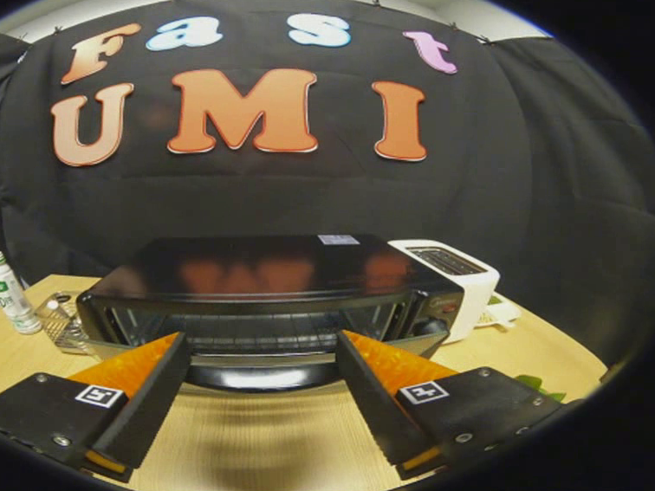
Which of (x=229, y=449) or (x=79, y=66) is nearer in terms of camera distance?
(x=229, y=449)

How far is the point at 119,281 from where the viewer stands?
0.229 meters

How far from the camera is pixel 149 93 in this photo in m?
0.561

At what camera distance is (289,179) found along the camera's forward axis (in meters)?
0.715

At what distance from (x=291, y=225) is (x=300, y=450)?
2.031 feet

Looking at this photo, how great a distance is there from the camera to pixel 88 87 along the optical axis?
0.495 m

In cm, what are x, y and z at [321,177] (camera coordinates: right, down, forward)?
(-1.0, -20.3, 72.8)

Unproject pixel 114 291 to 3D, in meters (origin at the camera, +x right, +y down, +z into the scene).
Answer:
(-0.194, 0.051, 0.206)

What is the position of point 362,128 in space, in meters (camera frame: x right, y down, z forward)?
(0.109, -0.357, 0.705)

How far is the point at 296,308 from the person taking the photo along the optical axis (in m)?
0.235

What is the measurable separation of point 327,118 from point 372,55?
0.293m

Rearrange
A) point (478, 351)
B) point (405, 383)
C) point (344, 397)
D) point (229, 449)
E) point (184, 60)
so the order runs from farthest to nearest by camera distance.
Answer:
point (184, 60) > point (478, 351) > point (344, 397) > point (229, 449) > point (405, 383)

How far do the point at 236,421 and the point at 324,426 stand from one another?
0.103 metres

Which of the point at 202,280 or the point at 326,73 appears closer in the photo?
the point at 202,280

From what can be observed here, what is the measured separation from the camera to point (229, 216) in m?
0.716

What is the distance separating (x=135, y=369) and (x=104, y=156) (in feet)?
2.709

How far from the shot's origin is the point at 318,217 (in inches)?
29.94

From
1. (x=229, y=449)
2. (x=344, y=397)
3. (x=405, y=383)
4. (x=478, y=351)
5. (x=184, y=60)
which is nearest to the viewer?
(x=405, y=383)

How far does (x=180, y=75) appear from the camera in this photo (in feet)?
1.839

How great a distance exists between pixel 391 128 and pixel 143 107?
697mm

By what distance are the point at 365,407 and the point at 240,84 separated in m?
0.791

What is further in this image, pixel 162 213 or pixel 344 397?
pixel 162 213

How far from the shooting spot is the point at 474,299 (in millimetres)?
387
